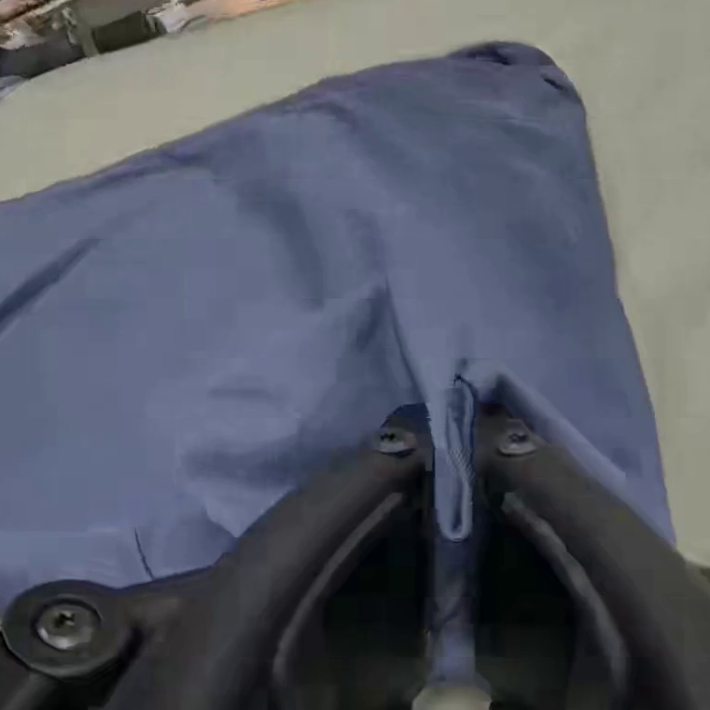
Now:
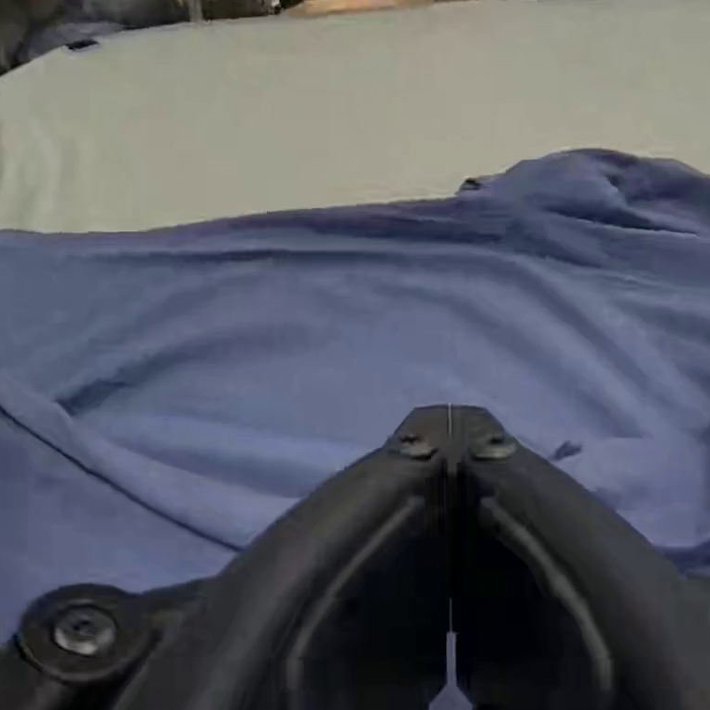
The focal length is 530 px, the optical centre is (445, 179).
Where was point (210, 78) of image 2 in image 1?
[88, 112]
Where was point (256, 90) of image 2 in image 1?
[123, 115]
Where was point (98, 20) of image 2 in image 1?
out of view
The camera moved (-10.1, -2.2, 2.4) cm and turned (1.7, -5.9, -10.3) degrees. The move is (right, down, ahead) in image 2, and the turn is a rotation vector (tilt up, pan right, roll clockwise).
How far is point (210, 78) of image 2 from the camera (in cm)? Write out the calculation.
In image 1: (88, 112)
Lens distortion: too large to triangulate
Depth ≈ 70.2 cm
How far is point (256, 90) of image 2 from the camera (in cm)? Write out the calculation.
In image 1: (123, 115)
Lens distortion: too large to triangulate
Depth ≈ 62.5 cm
